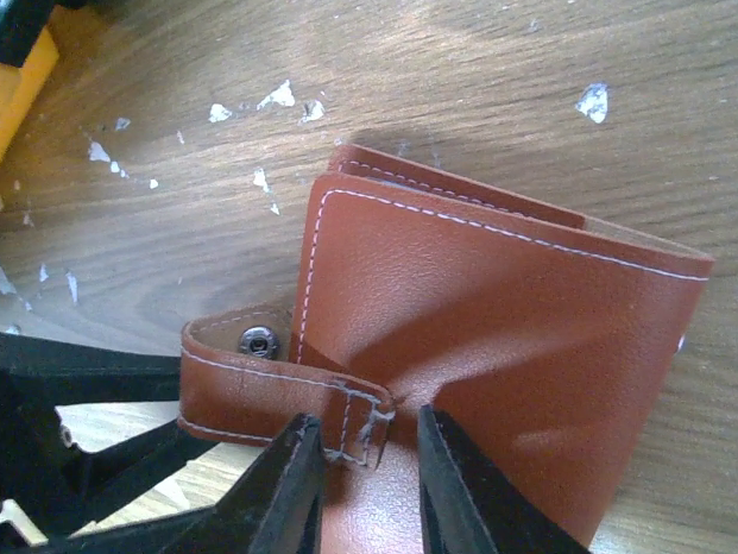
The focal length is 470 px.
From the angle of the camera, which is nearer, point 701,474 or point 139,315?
point 701,474

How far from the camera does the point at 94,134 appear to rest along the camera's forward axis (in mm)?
173

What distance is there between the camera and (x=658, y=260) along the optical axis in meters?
0.07

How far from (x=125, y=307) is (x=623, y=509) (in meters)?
0.17

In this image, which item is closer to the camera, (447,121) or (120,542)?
(120,542)

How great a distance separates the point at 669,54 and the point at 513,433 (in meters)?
0.07

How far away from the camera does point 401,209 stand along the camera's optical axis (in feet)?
0.29

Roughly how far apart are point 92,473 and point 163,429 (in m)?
0.02

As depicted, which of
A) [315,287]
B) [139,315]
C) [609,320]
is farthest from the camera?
[139,315]

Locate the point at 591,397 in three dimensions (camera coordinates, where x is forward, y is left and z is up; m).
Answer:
(0.080, -0.039, -0.021)

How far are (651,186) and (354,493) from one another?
0.09 metres

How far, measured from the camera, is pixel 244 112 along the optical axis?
0.13 m

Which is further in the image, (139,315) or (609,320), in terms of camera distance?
(139,315)

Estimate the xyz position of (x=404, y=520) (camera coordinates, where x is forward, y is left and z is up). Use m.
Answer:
(0.100, -0.008, -0.053)

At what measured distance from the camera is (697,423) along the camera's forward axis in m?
0.09

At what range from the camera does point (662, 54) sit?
0.08 meters

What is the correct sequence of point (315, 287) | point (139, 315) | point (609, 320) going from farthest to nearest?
1. point (139, 315)
2. point (315, 287)
3. point (609, 320)

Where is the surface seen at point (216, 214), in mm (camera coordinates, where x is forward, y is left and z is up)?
(143, 47, 19)

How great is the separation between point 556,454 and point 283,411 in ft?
0.18

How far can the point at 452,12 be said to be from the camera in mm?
99

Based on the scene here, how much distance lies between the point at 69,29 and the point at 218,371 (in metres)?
0.15

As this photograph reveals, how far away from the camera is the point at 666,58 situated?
8.1 cm

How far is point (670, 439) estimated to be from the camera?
0.09 m
